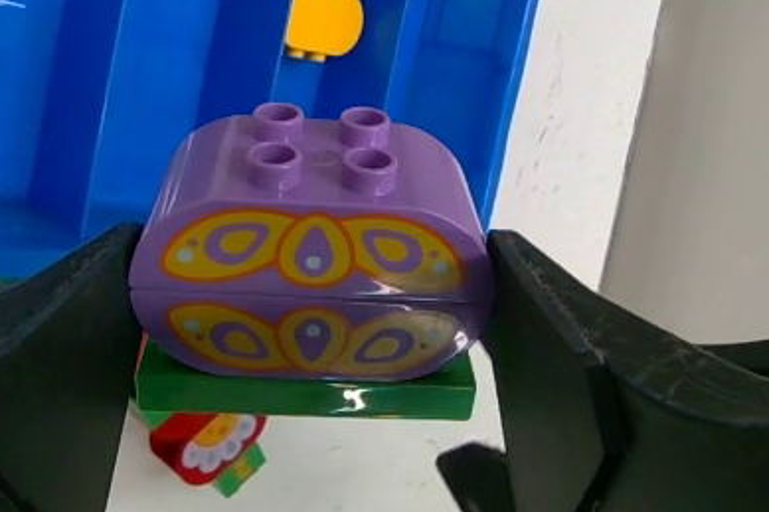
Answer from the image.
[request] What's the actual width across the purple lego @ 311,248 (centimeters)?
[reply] Approximately 5.7 centimeters.
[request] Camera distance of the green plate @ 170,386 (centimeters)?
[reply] Approximately 14.1 centimeters.
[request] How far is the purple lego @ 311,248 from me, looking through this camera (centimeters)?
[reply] Approximately 12.8 centimeters.
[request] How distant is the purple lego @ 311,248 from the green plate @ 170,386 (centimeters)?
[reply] Approximately 3.9 centimeters.
